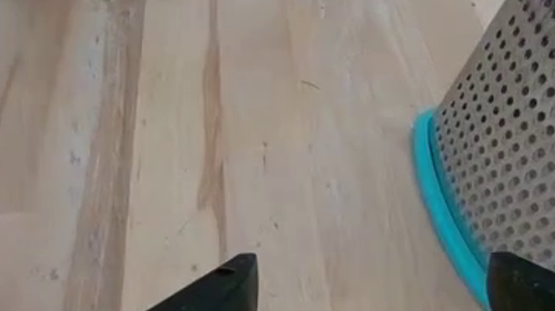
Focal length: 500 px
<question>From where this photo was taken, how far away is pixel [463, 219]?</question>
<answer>approx. 238 mm</answer>
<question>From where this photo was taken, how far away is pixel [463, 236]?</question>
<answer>approx. 238 mm</answer>
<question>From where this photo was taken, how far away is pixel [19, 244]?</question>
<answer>approx. 240 mm</answer>
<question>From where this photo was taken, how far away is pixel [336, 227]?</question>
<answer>approx. 251 mm</answer>
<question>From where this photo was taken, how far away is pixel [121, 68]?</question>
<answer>approx. 311 mm</answer>
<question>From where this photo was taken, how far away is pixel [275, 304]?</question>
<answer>approx. 225 mm</answer>
